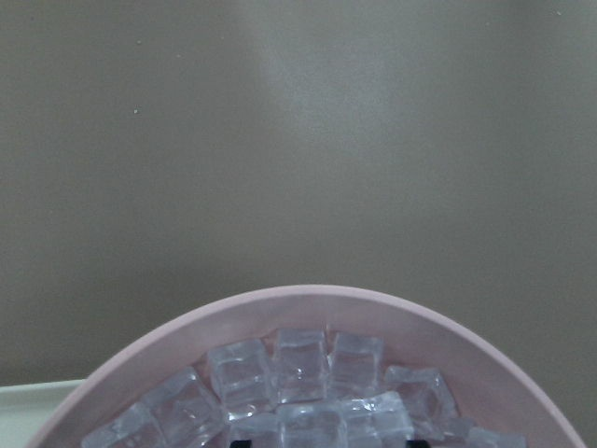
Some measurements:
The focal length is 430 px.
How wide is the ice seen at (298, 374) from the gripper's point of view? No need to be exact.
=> About 2 centimetres.
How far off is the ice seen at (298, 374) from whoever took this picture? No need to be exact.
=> About 17 centimetres.
